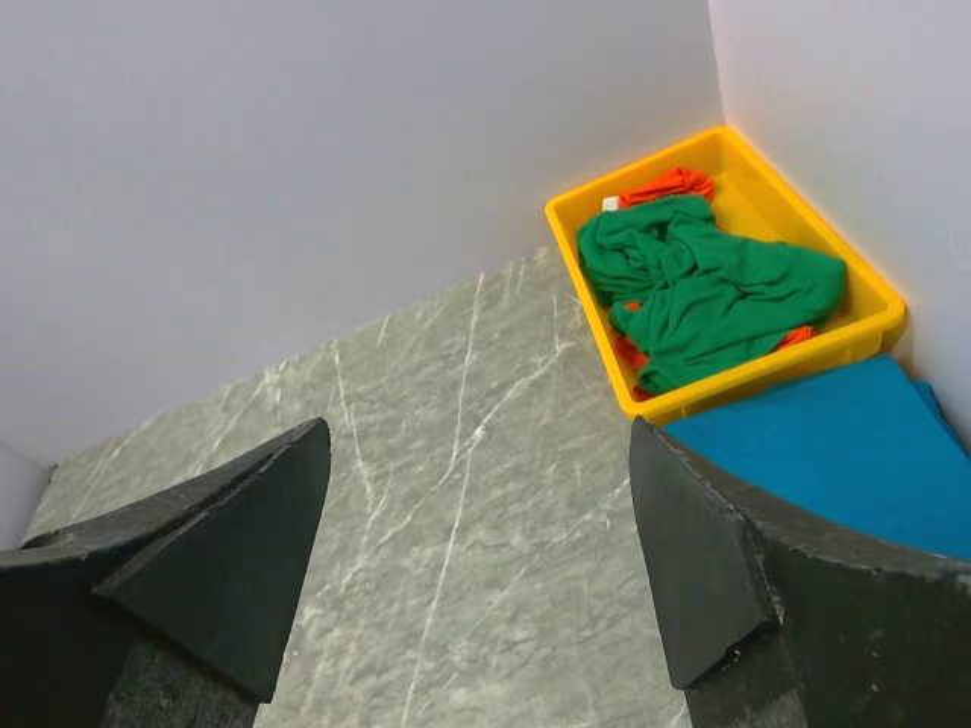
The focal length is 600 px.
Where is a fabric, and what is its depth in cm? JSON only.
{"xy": [678, 181], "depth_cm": 74.8}
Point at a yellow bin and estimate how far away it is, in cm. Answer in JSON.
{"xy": [756, 205], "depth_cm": 70.1}
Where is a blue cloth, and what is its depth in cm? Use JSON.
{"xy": [854, 443], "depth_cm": 47.2}
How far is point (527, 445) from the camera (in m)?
0.629
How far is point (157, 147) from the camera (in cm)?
67.1
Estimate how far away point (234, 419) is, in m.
0.864
